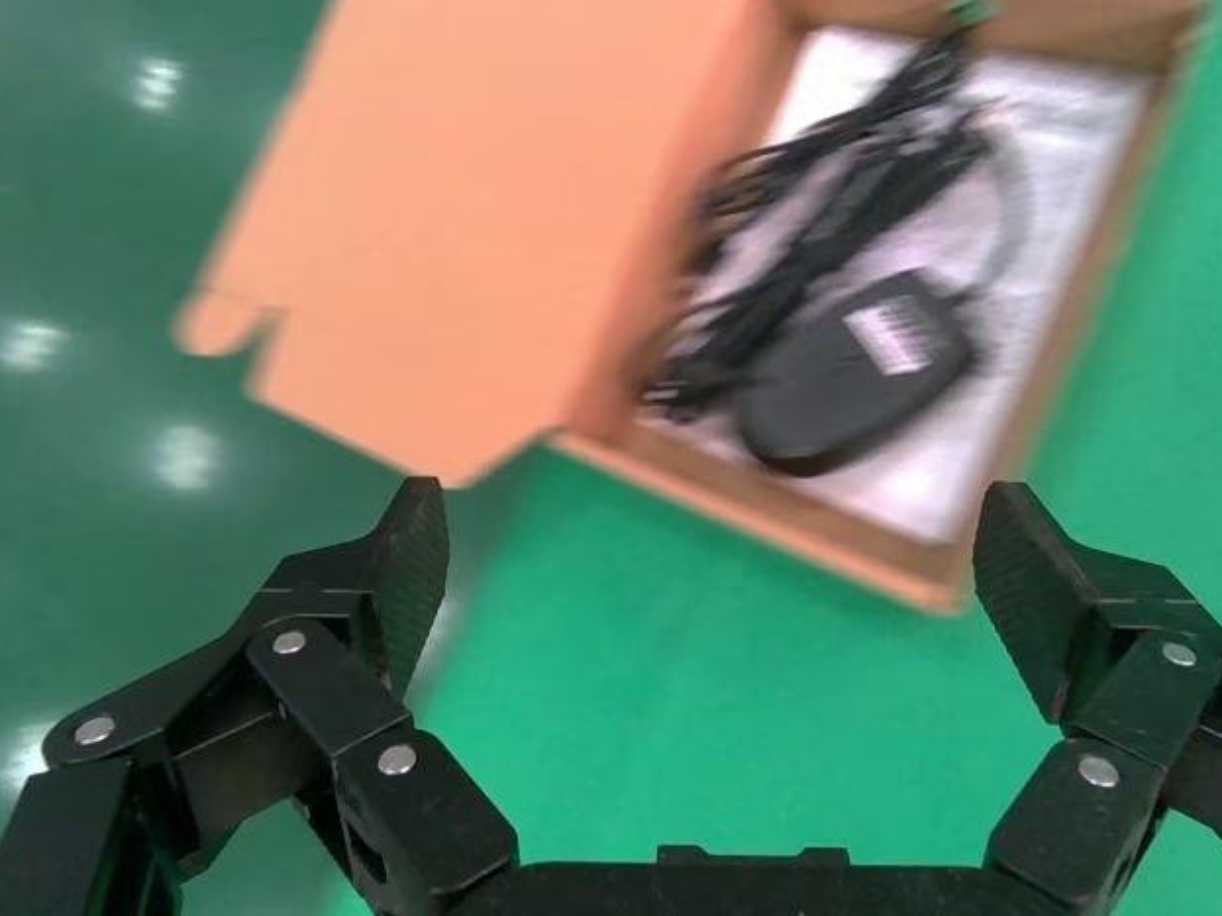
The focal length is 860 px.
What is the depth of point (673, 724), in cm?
37.3
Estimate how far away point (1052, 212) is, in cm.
33.8
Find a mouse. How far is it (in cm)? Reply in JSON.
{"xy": [862, 377], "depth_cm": 34.6}
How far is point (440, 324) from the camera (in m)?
0.390
